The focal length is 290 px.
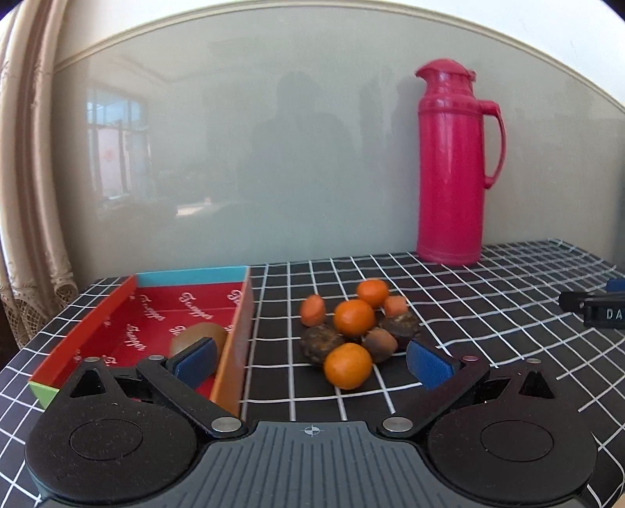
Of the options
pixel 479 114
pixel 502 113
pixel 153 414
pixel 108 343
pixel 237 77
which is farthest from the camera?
pixel 502 113

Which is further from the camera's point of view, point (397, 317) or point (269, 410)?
point (397, 317)

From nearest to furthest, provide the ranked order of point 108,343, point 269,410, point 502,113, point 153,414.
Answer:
point 153,414
point 269,410
point 108,343
point 502,113

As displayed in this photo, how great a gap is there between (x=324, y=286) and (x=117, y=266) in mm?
469

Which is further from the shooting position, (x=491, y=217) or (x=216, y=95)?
(x=491, y=217)

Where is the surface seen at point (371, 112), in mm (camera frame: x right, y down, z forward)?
(115, -306, 502)

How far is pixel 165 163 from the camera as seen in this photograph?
1.629 ft

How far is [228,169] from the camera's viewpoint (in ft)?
1.69

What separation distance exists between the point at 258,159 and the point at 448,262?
15.72 inches

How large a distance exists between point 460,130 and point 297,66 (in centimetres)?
32.2

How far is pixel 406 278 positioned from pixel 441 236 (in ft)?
0.38

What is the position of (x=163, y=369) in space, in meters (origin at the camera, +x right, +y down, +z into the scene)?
(-0.049, 0.033, 0.083)

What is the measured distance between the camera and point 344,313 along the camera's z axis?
294 mm

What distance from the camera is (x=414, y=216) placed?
577 mm

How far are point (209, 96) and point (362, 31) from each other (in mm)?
334

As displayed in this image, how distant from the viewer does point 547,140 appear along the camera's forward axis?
21.03 inches

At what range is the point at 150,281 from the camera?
1.156 ft

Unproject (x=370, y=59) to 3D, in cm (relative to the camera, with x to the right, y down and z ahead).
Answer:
(11.5, -41.8, 46.1)

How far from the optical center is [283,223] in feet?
1.84

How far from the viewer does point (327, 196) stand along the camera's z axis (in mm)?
550

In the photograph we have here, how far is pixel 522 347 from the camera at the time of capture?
0.25m

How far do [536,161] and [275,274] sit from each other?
2.321 ft

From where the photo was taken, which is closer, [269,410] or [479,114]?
[269,410]
